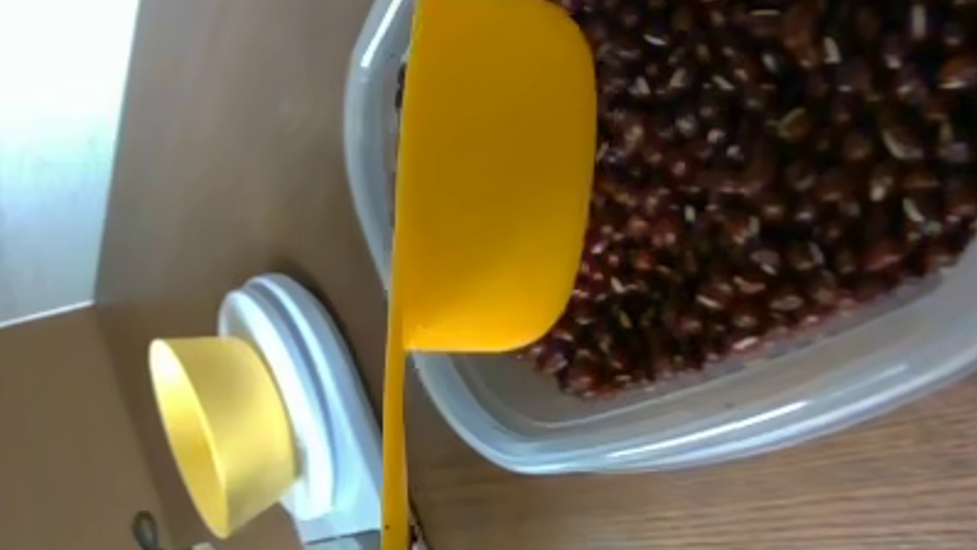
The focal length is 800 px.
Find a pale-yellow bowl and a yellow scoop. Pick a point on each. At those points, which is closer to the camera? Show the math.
Pale-yellow bowl: pixel (217, 396), depth ~ 41.3 cm
Yellow scoop: pixel (502, 77), depth ~ 11.2 cm
Compare the depths: 11.2 < 41.3
Closer: yellow scoop
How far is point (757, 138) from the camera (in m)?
0.15
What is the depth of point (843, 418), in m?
0.12
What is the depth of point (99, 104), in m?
0.73
